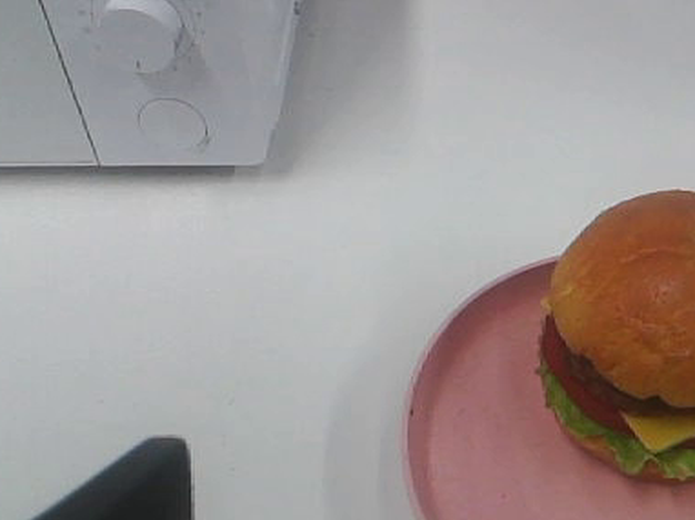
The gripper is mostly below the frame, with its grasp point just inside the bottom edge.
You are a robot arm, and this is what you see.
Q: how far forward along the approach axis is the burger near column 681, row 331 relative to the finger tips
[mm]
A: Roughly 207 millimeters.
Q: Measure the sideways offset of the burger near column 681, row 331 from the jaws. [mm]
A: It's 84 millimeters right.
